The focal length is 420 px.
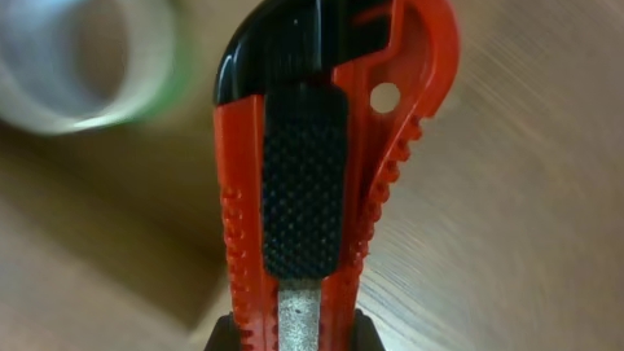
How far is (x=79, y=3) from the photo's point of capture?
25.8 cm

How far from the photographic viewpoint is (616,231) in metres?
0.33

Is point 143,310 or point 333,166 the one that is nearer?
point 333,166

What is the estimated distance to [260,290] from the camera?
0.07m

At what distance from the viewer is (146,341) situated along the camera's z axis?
31.4cm

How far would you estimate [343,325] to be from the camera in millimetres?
77

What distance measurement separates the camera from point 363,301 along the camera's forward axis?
12.64 inches

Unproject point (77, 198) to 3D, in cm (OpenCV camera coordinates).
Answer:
(-16.5, 1.6, 28.8)

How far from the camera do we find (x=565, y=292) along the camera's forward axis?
33.4 centimetres

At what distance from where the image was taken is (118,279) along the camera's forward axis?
30.2cm

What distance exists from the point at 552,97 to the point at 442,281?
0.509 ft

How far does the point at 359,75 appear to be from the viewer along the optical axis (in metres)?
0.07

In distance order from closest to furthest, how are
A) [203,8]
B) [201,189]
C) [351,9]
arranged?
[351,9]
[203,8]
[201,189]

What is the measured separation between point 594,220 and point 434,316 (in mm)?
142

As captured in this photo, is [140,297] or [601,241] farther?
[601,241]

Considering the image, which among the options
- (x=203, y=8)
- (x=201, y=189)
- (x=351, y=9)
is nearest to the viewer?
(x=351, y=9)

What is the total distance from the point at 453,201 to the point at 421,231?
0.105ft

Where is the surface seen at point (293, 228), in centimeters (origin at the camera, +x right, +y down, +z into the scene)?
(-0.3, 0.9, 7.2)

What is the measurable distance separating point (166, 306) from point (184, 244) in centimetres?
5.2

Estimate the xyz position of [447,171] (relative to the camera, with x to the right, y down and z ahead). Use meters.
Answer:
(0.097, -0.003, 0.307)

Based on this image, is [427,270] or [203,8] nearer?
[203,8]

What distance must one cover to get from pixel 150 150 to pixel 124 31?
0.259 ft

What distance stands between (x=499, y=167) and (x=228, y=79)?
0.28 metres
